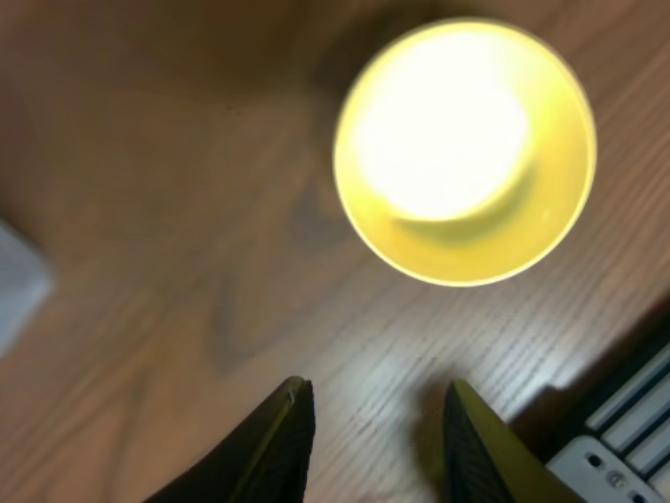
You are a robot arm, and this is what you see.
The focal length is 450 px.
the yellow bowl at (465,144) left-right relation to gripper: right
Fingers up or down in cam image for the yellow bowl: up
TCP to the yellow bowl along tool axis (m): 0.181
